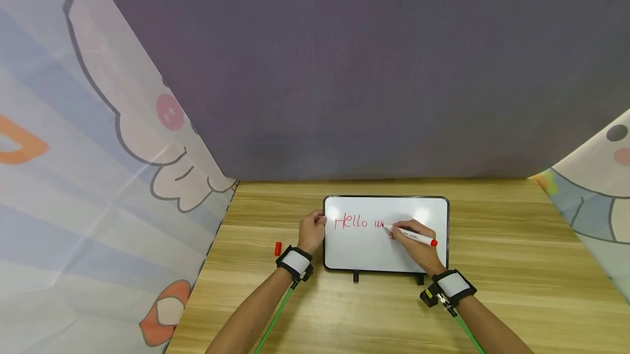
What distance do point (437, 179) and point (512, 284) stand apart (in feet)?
1.184

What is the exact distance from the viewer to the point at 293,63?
439 millimetres

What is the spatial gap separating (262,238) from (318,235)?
22.7 cm

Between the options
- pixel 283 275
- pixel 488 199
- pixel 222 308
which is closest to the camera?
pixel 283 275

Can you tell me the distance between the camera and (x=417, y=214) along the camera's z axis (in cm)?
53.5

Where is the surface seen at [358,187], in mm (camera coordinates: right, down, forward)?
(138, 40, 732)

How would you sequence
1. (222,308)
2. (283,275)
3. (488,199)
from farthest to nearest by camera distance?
(488,199), (222,308), (283,275)

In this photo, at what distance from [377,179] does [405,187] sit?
103mm

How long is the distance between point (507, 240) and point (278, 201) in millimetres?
661

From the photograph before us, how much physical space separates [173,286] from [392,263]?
51.6cm

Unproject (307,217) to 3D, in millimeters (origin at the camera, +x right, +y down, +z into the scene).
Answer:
(-23, 107, 529)

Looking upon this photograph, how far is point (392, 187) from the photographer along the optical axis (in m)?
0.717

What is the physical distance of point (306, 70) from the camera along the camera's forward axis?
0.448 metres

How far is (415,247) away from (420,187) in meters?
0.298

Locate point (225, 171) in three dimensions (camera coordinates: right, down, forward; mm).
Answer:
(-294, -20, 717)

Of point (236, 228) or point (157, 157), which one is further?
point (236, 228)

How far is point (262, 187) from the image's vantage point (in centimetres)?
77.5

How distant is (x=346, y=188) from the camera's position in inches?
29.20

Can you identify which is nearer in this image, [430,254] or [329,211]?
[430,254]

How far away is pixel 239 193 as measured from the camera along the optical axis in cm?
76.7

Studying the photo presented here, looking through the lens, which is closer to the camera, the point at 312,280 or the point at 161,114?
the point at 161,114

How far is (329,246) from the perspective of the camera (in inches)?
22.08

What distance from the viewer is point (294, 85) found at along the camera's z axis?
0.481 metres
